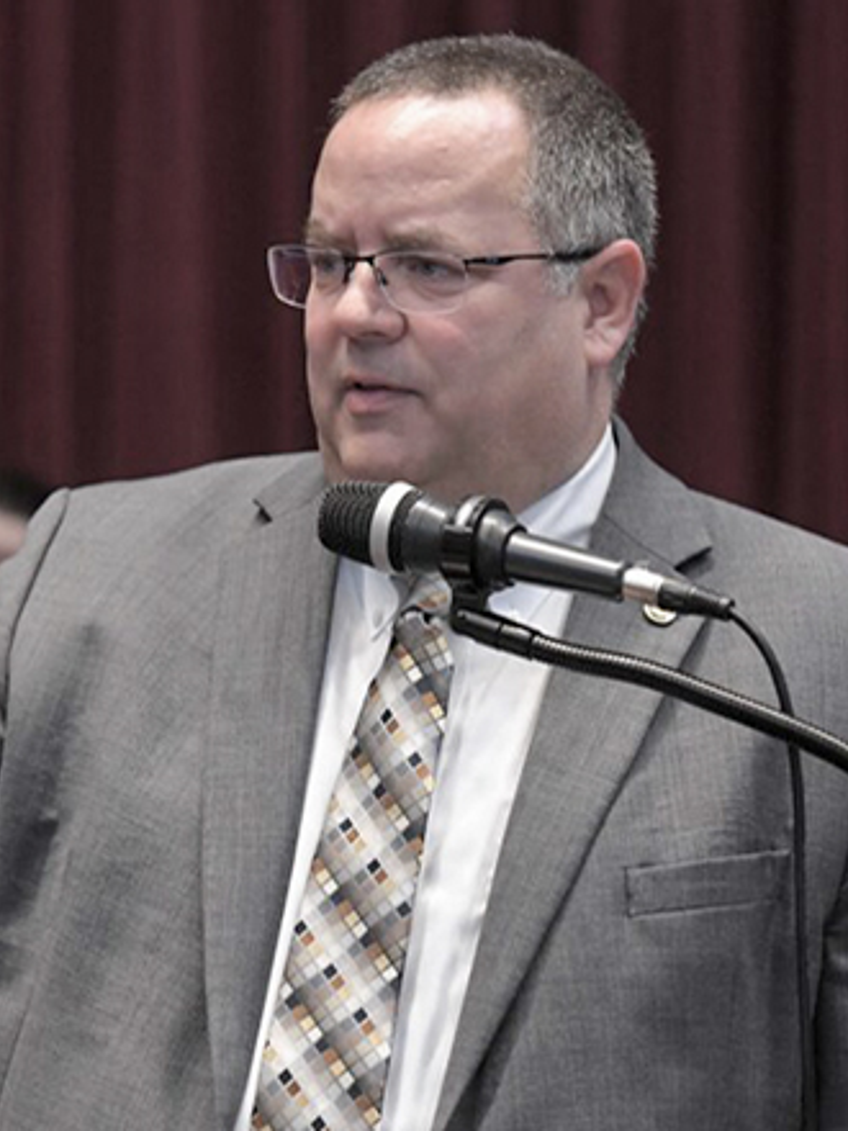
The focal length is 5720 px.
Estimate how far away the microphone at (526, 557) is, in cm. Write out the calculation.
Edge pixels: (315, 528), (729, 602)
Physical span across the line of sight: about 25.9 cm
Apparent span = sqrt((729 - 315)^2 + (602 - 528)^2) = 421 px
Distance = focal length * physical span / apparent span = 5720 * 25.9 / 421 = 351.9 cm
